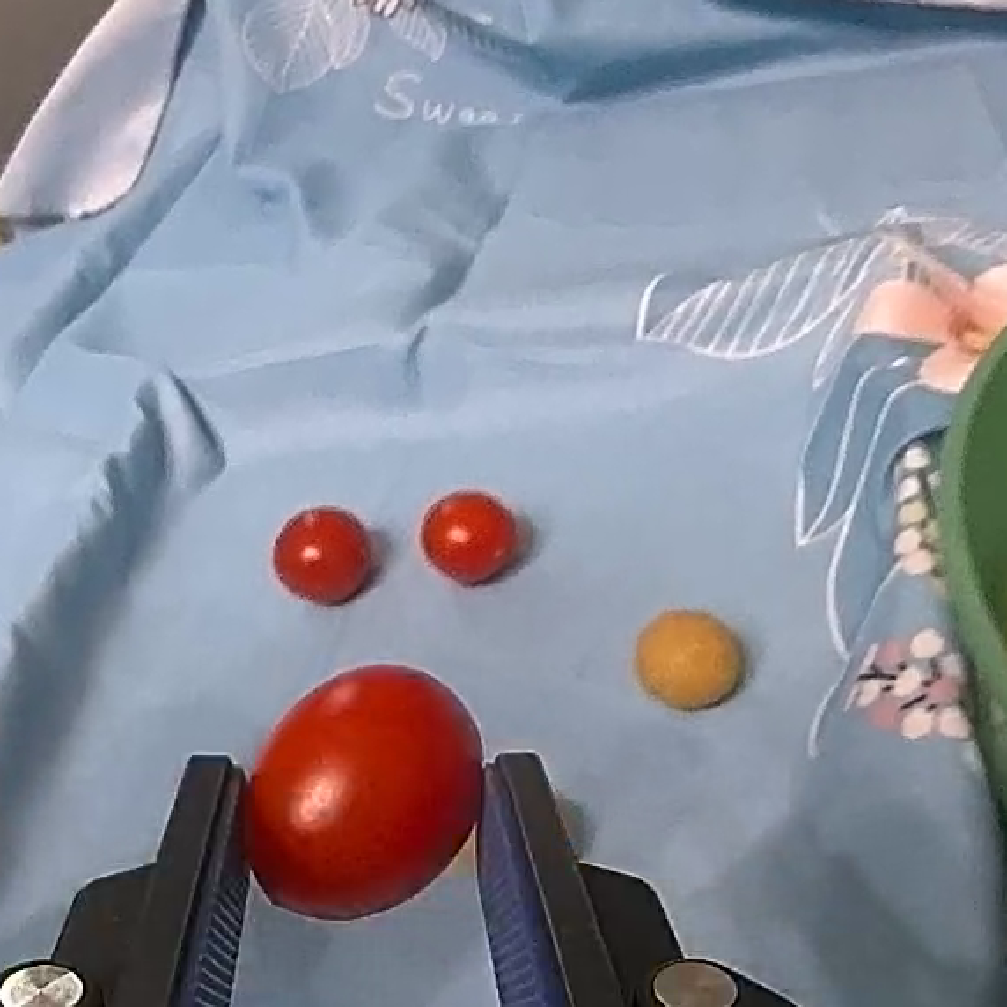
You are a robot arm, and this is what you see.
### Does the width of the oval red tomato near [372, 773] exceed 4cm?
Nope

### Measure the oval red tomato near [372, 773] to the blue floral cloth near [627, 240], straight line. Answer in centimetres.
37.8

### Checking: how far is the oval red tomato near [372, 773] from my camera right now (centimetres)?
11.1

